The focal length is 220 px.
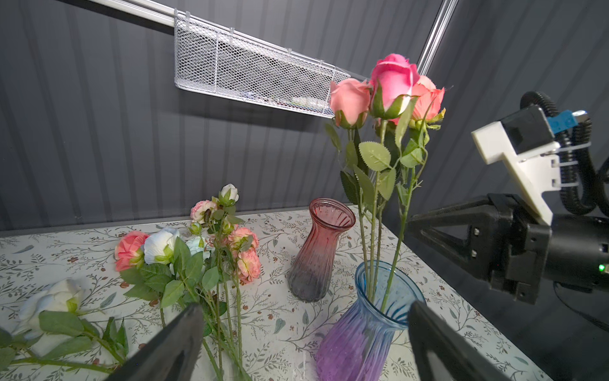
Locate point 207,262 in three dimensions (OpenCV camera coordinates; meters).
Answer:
(-0.216, 0.150, 0.480)

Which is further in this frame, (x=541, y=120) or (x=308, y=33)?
(x=308, y=33)

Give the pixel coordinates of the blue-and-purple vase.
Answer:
(360, 338)

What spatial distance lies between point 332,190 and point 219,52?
610mm

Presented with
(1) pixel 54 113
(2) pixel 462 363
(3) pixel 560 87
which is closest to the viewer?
(2) pixel 462 363

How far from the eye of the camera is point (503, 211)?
19.7 centimetres

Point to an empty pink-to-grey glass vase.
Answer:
(320, 251)

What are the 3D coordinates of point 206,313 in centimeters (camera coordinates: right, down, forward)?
(-18.6, 21.9, 41.2)

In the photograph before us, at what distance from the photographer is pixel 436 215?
23.2 centimetres

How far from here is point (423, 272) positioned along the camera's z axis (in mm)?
696

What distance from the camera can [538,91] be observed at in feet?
1.777

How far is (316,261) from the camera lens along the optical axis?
0.457 metres

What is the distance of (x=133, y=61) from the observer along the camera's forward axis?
17.67 inches

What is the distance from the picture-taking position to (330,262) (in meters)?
0.468

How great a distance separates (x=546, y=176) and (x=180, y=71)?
53.5 cm

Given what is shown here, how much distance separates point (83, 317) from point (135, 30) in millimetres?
506

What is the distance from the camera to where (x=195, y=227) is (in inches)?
20.50

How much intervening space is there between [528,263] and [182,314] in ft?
0.804

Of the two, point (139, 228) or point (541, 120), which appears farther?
point (139, 228)
